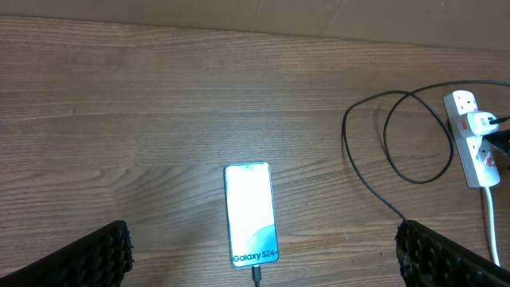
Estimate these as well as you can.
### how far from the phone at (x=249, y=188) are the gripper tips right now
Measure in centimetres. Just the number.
32.8

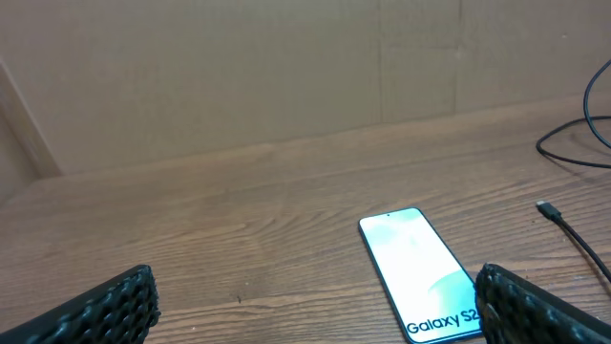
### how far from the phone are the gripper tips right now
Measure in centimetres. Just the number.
22.4

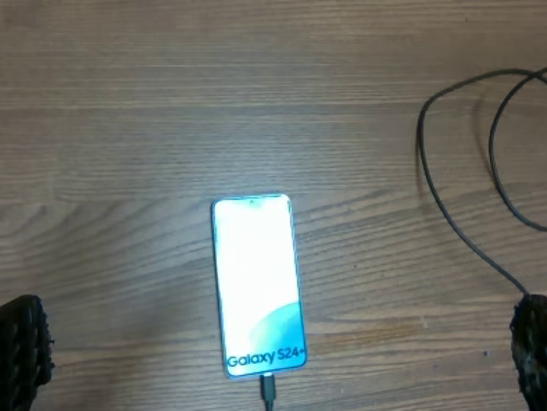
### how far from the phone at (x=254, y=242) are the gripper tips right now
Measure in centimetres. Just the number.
32.8

